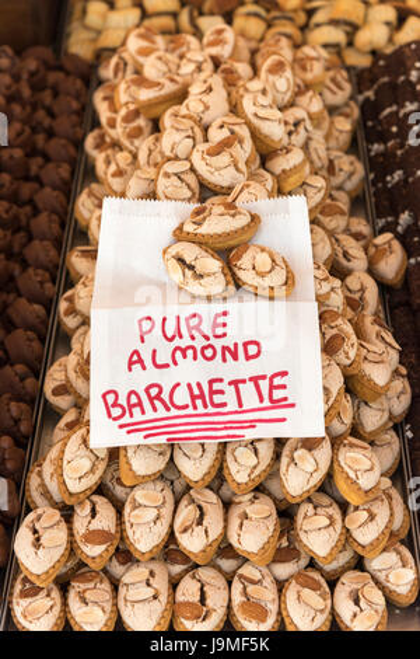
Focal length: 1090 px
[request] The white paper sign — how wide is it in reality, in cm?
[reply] 17.4 cm
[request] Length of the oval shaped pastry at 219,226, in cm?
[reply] 6.1 cm
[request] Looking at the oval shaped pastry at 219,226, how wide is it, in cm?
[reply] 3.2 cm
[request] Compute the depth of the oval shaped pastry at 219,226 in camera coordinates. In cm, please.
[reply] 78.4 cm
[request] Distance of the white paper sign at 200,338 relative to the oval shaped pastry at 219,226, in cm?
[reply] 8.3 cm
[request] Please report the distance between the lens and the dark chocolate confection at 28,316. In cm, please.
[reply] 92.7 cm
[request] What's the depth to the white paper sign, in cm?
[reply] 76.6 cm
